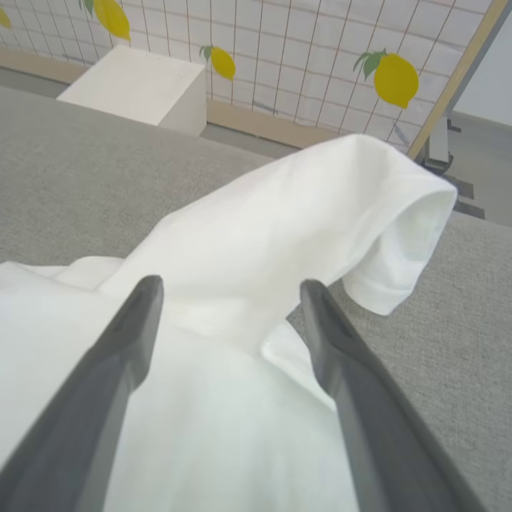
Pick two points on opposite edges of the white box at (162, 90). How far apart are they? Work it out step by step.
Actual size: about 25.4 cm
Opposite edges: (86, 71), (206, 101)
Size in the image = sqrt((206 - 86)^2 + (101 - 71)^2) = 124 px
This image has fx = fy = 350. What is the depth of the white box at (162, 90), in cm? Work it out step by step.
Distance from the camera = focal length * actual size / size in the image = 350 * 25.4 / 124 = 71.7 cm
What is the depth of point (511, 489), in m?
0.153
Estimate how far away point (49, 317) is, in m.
0.178
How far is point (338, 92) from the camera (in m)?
0.671
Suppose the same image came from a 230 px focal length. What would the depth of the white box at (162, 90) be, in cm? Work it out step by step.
Distance from the camera = focal length * actual size / size in the image = 230 * 25.4 / 124 = 47.1 cm
